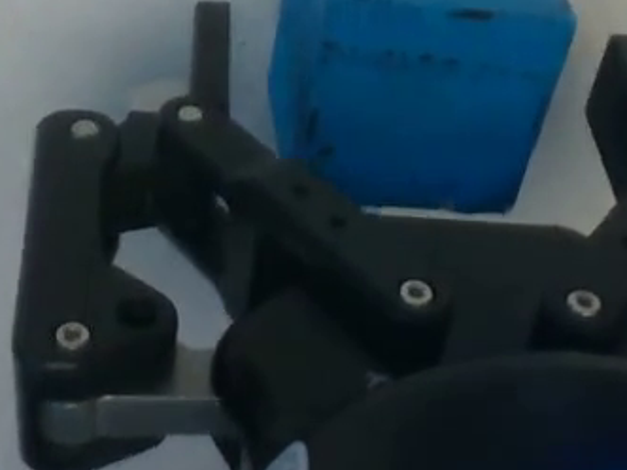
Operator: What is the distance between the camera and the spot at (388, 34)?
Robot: ~21.7cm
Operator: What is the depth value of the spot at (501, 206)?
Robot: ~24.5cm
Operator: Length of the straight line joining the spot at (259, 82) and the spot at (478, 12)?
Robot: ~7.5cm
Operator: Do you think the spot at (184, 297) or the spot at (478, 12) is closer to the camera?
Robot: the spot at (478, 12)
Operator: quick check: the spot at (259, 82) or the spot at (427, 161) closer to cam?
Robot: the spot at (427, 161)
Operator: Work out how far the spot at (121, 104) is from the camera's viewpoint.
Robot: ~27.7cm
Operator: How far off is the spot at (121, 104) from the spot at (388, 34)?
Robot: ~8.5cm
